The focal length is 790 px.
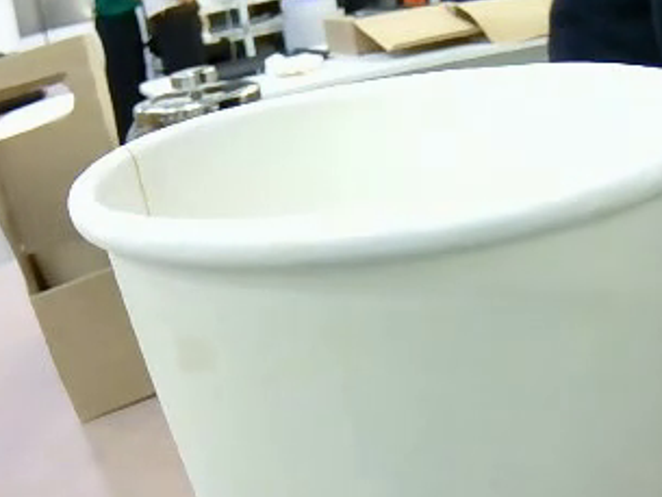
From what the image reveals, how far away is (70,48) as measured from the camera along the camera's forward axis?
0.498 metres

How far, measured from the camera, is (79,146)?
0.509 metres

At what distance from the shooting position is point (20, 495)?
0.417m

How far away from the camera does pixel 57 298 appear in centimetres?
45.3

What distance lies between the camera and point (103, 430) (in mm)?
471

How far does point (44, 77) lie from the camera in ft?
1.619

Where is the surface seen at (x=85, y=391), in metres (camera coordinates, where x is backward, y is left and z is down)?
(-0.483, 0.157, 0.090)

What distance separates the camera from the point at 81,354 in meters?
0.473

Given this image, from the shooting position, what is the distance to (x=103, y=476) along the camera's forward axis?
1.396ft

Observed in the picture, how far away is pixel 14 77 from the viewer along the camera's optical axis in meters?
0.482
